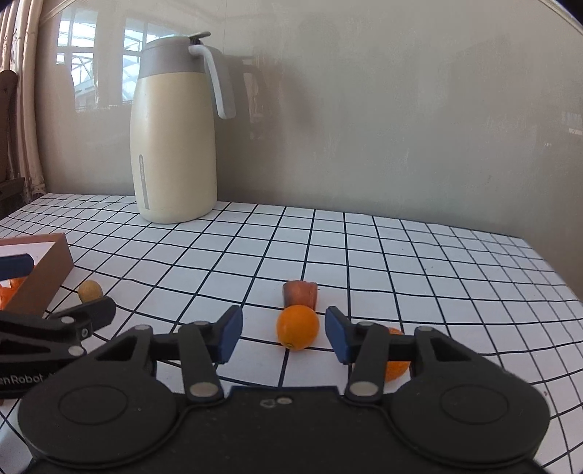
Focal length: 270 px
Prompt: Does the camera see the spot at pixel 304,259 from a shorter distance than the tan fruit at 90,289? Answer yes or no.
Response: No

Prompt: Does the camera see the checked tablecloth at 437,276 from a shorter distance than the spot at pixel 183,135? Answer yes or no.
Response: Yes

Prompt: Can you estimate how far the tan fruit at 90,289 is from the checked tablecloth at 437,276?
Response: Around 0.369 metres

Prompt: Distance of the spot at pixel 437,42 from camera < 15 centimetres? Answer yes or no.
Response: No

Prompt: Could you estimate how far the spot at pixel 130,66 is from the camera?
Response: Around 0.397 metres

